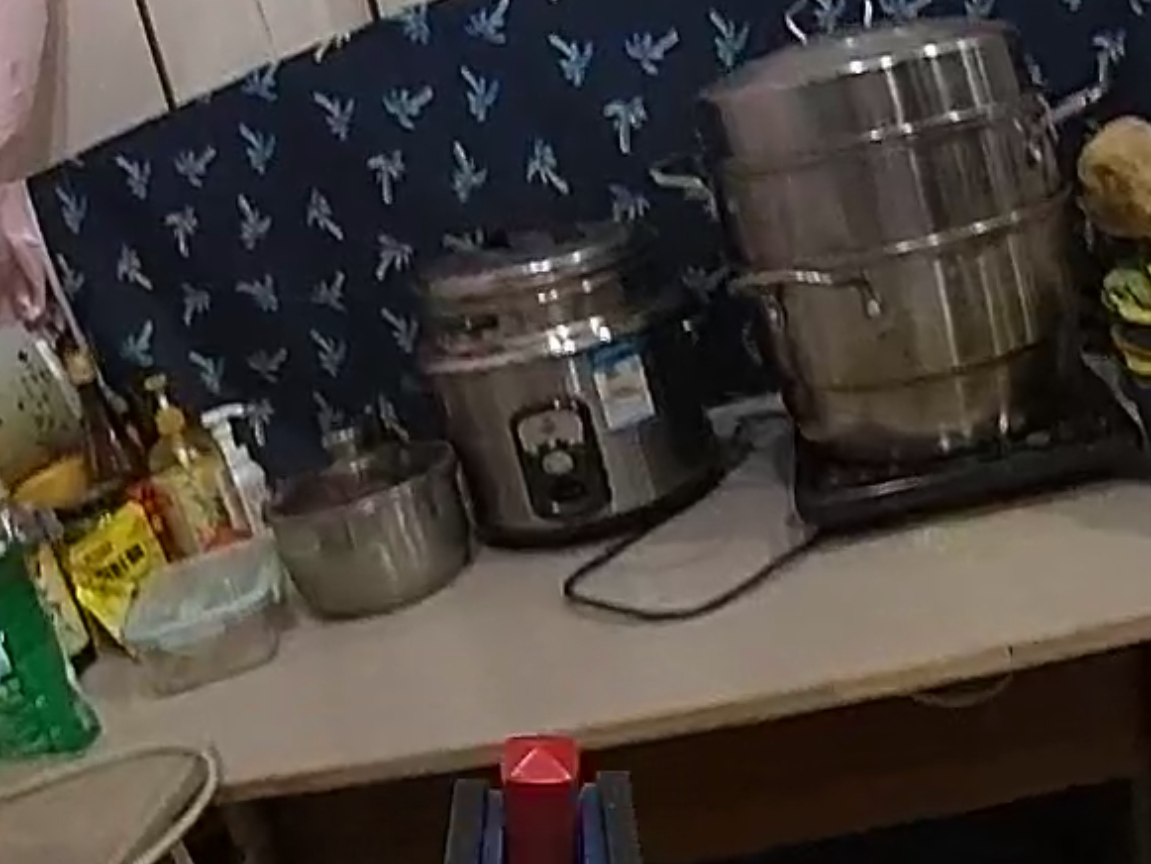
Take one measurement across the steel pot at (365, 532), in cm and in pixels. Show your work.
Physical size ≈ 17.5 cm
Edge pixels: (274, 541), (462, 502)
Size in the image = √((462 - 274)² + (541 - 502)²) = 192 px
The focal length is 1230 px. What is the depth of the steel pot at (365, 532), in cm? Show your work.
Depth = focal length · physical size / size in the image = 1230 · 17.5 / 192 = 112.1 cm
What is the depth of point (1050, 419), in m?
0.920
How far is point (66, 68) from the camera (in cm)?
140.7
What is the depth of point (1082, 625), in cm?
72.2
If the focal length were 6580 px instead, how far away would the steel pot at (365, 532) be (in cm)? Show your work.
Depth = focal length · physical size / size in the image = 6580 · 17.5 / 192 = 599.7 cm
